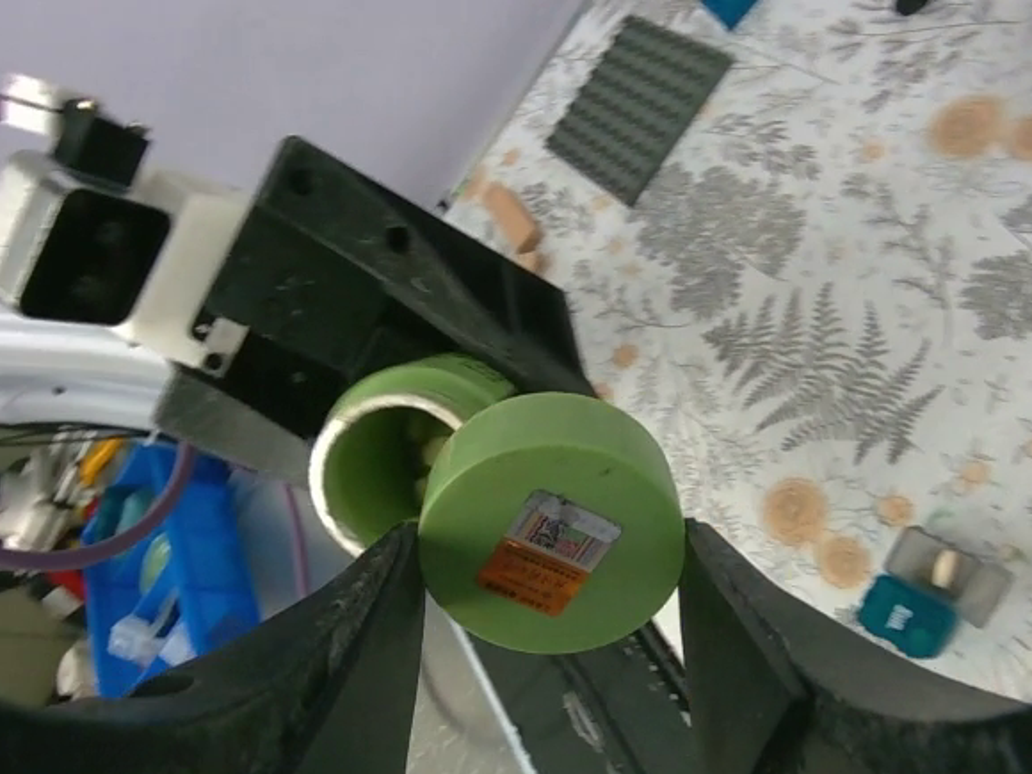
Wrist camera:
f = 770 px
How wide is the label at x=557, y=541, for grasping purposes?
It's about 17mm across.

Camera distance of the label at x=557, y=541?
I'd estimate 135mm.

distance from the dark studded baseplate at x=657, y=75 to the label at x=557, y=541?
Looks like 554mm.

Checking: how far is the dark studded baseplate from my camera right now?
596mm, roughly.

